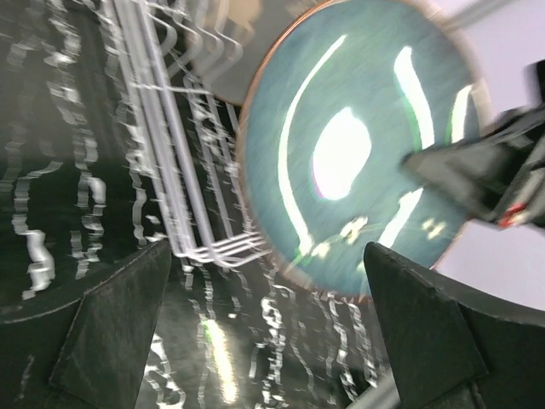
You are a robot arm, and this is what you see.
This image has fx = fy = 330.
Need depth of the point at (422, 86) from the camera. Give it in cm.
around 23.8 cm
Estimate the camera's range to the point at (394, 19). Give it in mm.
around 215 mm
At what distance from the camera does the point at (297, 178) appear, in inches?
around 8.3 in
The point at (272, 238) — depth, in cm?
around 20.9 cm
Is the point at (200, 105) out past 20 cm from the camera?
yes
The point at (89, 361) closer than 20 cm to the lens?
yes
